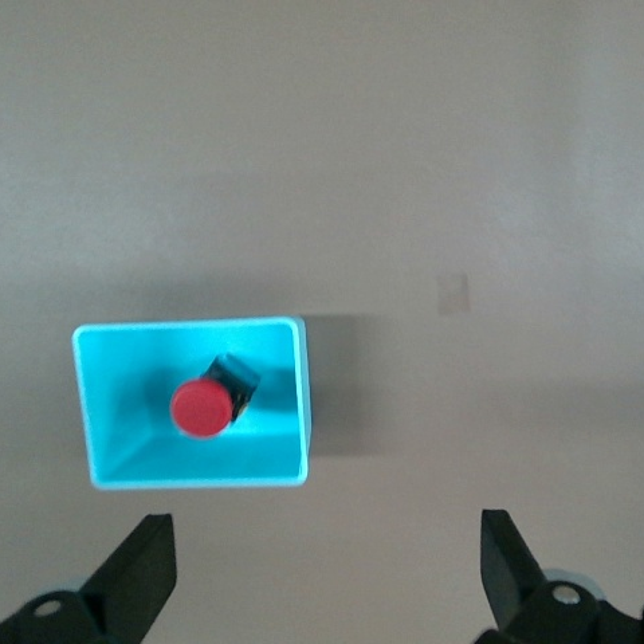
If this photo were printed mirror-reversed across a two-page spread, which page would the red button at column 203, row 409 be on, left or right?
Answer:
Right
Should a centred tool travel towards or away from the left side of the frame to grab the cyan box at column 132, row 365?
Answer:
Towards
